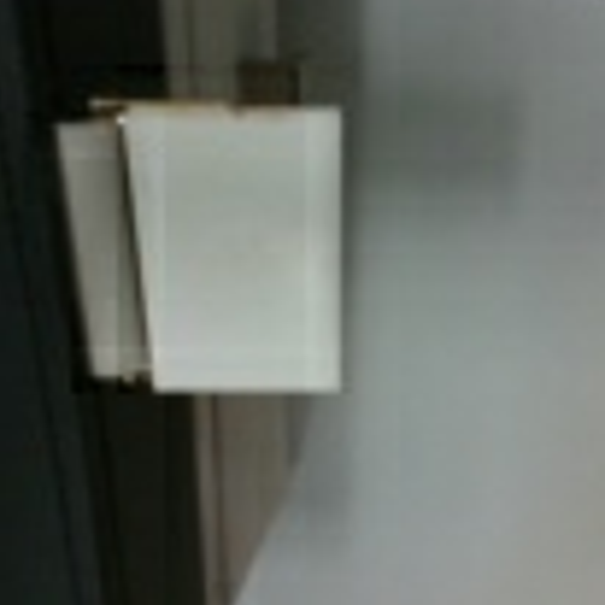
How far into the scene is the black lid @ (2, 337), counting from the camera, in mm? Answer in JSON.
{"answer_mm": 145}

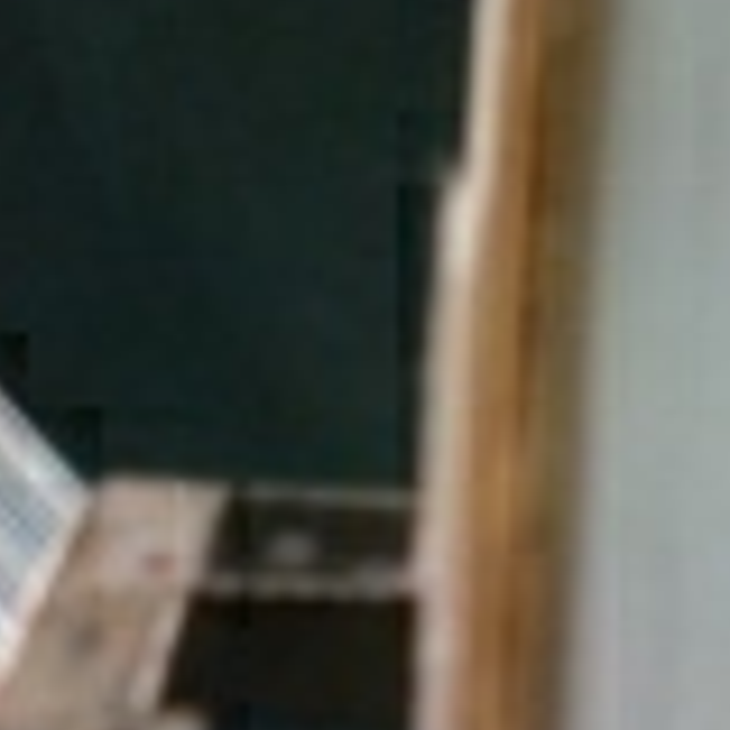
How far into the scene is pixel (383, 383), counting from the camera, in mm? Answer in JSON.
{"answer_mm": 571}

